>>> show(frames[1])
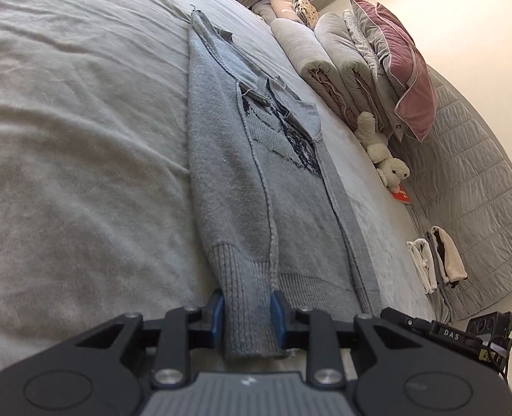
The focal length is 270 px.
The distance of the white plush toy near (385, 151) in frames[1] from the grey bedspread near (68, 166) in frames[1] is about 103.4 cm.
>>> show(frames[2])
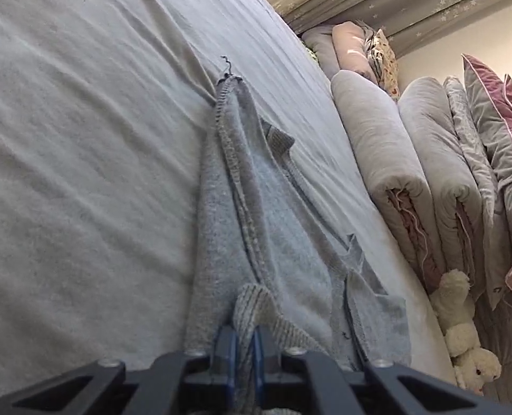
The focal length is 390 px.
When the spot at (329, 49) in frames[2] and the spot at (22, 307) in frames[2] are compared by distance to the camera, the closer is the spot at (22, 307) in frames[2].
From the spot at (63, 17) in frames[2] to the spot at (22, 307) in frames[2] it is 16.1 cm.
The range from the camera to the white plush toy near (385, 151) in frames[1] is 94.1 cm.
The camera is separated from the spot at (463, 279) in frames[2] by 79.0 cm.
